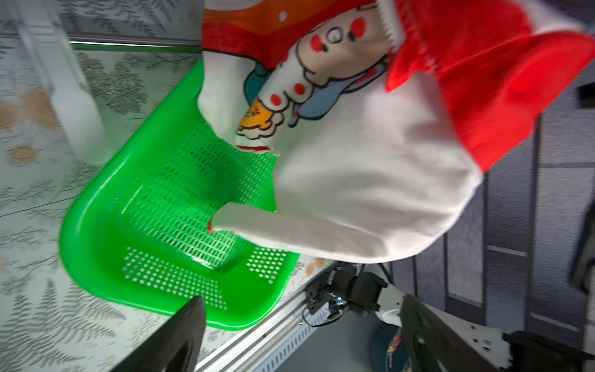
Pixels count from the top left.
The distance between the lens and the spot at (235, 33) is 23.5 centimeters.
The range from the camera to the spot at (464, 93) is 11.0 centimeters.
A straight line from the spot at (235, 33) to the spot at (505, 82) would be 24.7 centimeters long.
The depth of the spot at (371, 184) is 15.6 centimeters.
Measured from the camera, the farther of the spot at (292, 16) and the spot at (505, 82) is the spot at (292, 16).
The camera sees the spot at (493, 60) at a depth of 9.9 centimeters.
